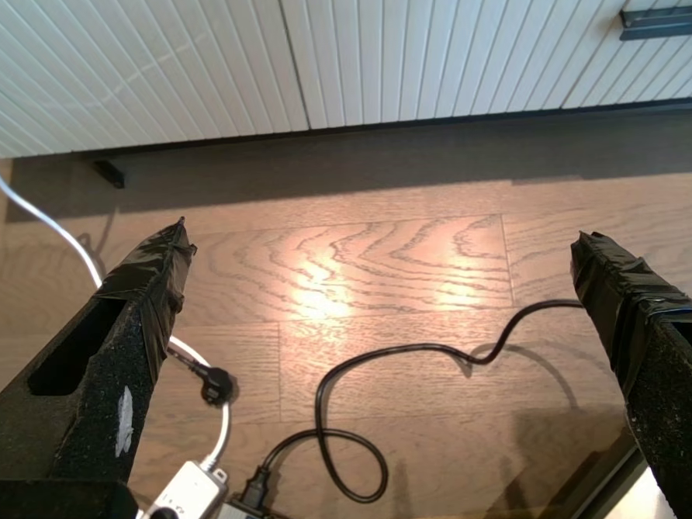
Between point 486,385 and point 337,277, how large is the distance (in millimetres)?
241

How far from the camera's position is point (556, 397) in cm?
63.9

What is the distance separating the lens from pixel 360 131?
0.758 m

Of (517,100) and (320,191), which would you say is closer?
(517,100)

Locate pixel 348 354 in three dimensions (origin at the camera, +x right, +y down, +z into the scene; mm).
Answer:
(3, 126, 669)

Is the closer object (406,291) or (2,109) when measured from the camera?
(2,109)

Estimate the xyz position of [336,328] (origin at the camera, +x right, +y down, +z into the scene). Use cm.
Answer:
(-1.3, 9.3, 68.0)

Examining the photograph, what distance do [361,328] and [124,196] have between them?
1.334ft

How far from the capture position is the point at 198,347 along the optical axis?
0.681 meters

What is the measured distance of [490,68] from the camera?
0.536 meters

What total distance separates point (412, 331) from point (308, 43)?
0.379 metres

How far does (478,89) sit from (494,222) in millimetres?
209

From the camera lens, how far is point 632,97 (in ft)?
1.986

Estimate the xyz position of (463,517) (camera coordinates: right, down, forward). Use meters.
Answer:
(0.140, 0.308, 0.599)

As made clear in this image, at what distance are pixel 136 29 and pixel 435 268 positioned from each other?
45.4 centimetres

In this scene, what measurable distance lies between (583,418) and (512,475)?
0.116 metres

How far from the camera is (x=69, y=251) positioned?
0.730 m

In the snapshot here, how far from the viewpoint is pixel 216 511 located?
0.602 m

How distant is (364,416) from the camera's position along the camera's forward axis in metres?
0.643

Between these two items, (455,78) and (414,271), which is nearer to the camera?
(455,78)

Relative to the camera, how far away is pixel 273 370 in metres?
0.667
